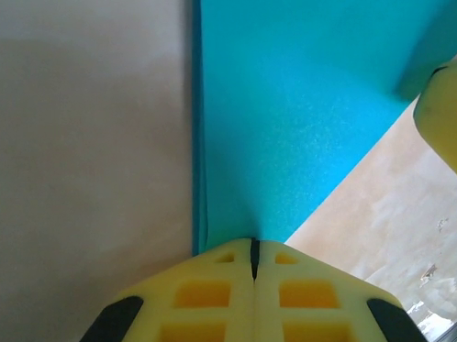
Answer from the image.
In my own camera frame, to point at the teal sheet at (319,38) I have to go up.
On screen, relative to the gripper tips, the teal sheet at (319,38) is higher.
